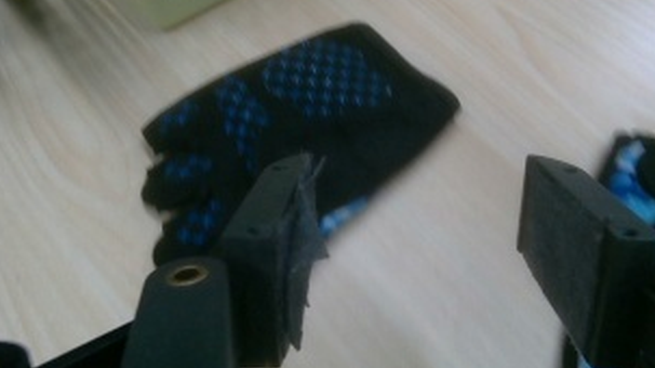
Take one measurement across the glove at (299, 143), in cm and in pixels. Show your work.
True span ≈ 12.6 cm
Opposite edges: (154, 207), (438, 83)
Apparent span = sqrt((438 - 154)^2 + (207 - 83)^2) = 310 px
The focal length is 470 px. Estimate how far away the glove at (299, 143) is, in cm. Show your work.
Distance = focal length * true span / apparent span = 470 * 12.6 / 310 = 19.1 cm
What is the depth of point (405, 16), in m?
0.238
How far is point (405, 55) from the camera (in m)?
0.225
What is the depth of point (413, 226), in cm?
18.0
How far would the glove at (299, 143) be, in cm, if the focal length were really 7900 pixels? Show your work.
Distance = focal length * true span / apparent span = 7900 * 12.6 / 310 = 321.1 cm
